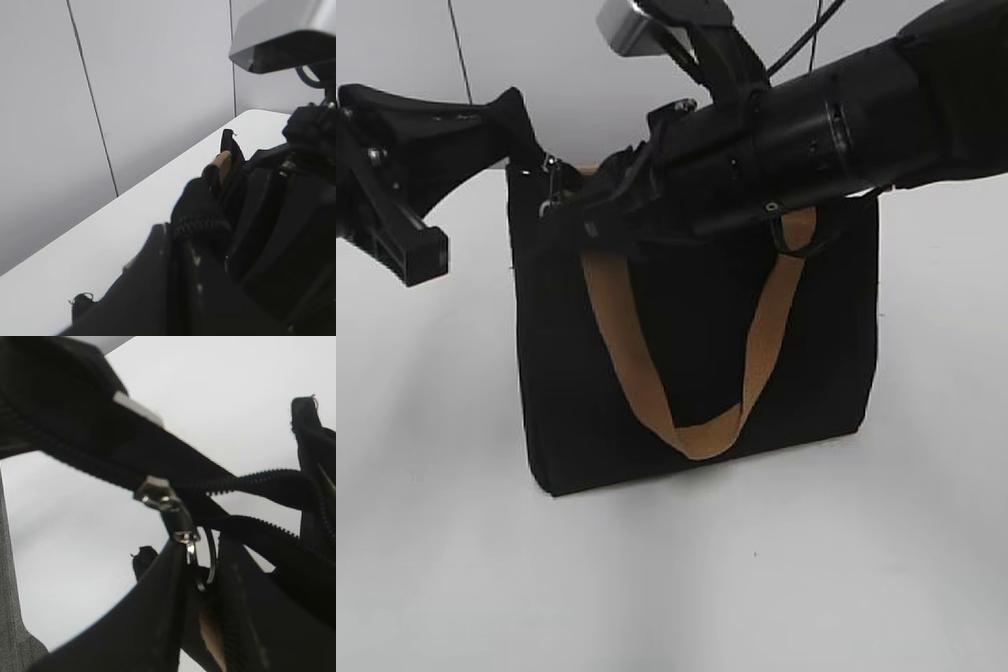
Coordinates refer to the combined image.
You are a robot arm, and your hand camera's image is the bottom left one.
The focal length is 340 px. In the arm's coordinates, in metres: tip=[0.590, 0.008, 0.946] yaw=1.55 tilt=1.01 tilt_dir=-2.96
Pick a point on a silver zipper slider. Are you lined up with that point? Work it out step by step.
Silver zipper slider: pixel (155, 494)
Where the gripper would land, going straight down: (274, 638)
Gap right in the image: about -0.004 m
Gap up in the image: about 0.012 m
Image right, in the arm's axes = (cos(yaw), sin(yaw)) = (cos(1.55), sin(1.55)) = (0.021, 1.000)
Image up, in the arm's axes = (-sin(yaw), cos(yaw)) = (-1.000, 0.021)
Move = gap right * image right + gap up * image up = -0.004 * (0.021, 1.000) + 0.012 * (-1.000, 0.021) = (-0.012, -0.004) m
Goal = tip + move = (0.590, 0.008) + (-0.012, -0.004) = (0.578, 0.004) m
Length of the move = sqrt((-0.012)^2 + (-0.004)^2) = 0.013 m
Lined up (within 0.02 m)? 0.013 < 0.02, so yes
